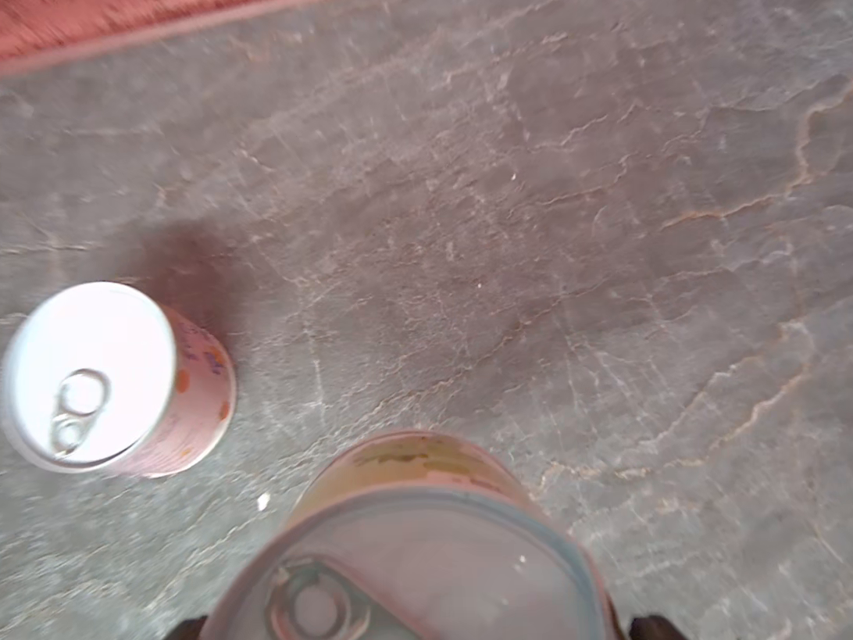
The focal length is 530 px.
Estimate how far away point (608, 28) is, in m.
0.308
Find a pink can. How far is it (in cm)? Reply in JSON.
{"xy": [117, 382], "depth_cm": 22.0}
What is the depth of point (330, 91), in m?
0.316
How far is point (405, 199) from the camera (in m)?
0.294
